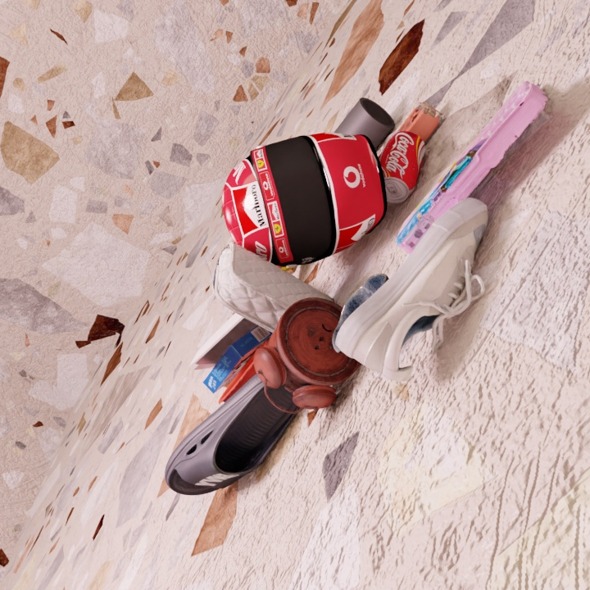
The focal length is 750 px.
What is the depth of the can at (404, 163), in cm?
114.0
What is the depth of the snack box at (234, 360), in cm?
133.3
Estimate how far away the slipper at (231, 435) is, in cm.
107.2
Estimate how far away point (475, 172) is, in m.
0.890
